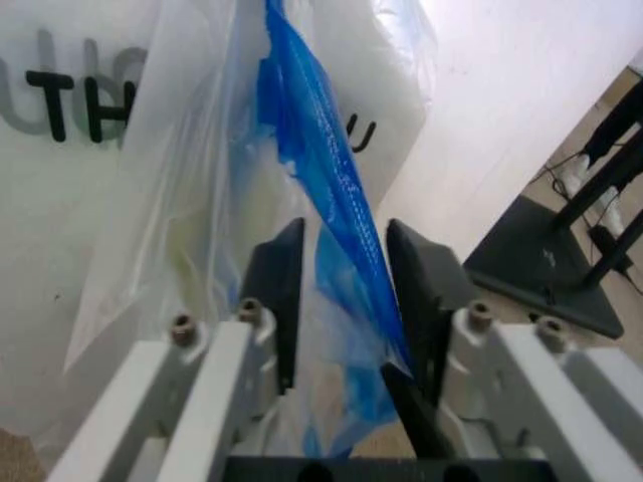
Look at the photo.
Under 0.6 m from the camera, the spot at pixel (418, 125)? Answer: Yes.
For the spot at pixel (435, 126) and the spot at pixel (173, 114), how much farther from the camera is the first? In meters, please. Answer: Roughly 0.191 m.
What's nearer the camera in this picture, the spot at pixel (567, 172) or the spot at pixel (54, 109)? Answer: Looks like the spot at pixel (54, 109).
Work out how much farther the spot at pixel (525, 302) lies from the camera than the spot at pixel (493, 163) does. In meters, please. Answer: 0.551 m, approximately.
